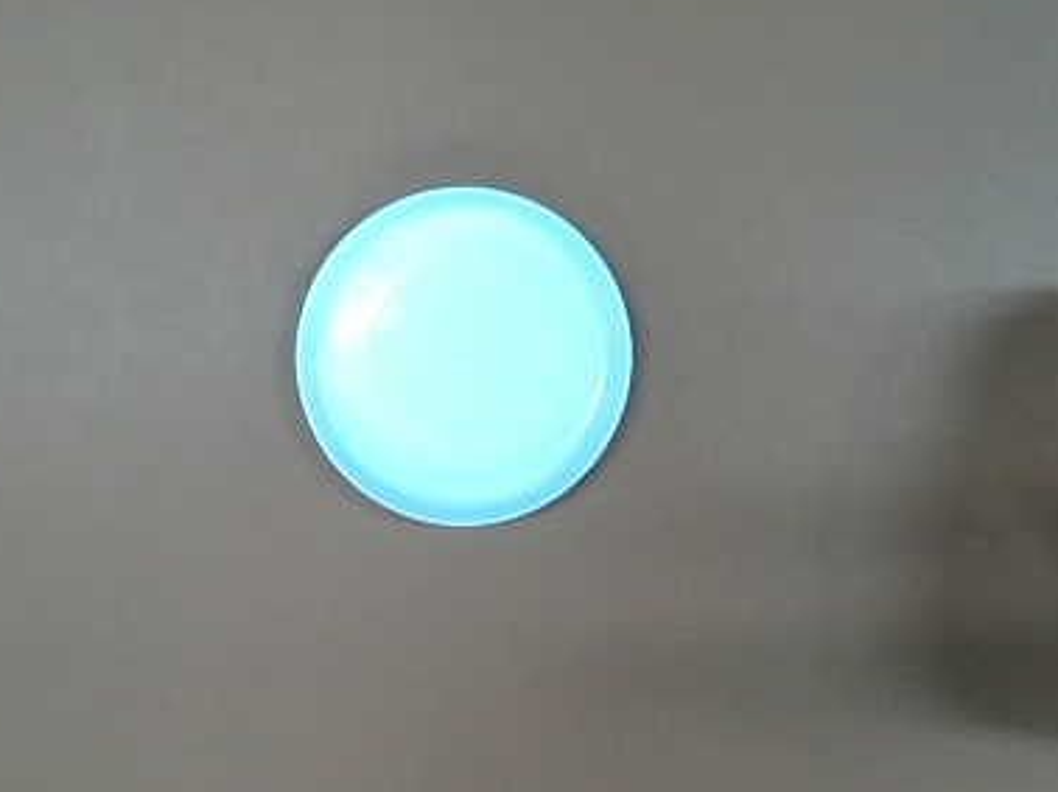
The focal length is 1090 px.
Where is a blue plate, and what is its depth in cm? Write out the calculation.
Location: (466, 328)
Opposite edges: (464, 188), (464, 524)
Size in the image = 524 − 188 = 336 px
Real size ≈ 18.4 cm
Distance = focal length × real size ÷ size in the image = 1090 × 18.4 ÷ 336 = 59.7 cm
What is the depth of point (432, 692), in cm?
63.9
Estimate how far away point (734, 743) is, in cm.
63.8
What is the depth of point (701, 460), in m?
0.618
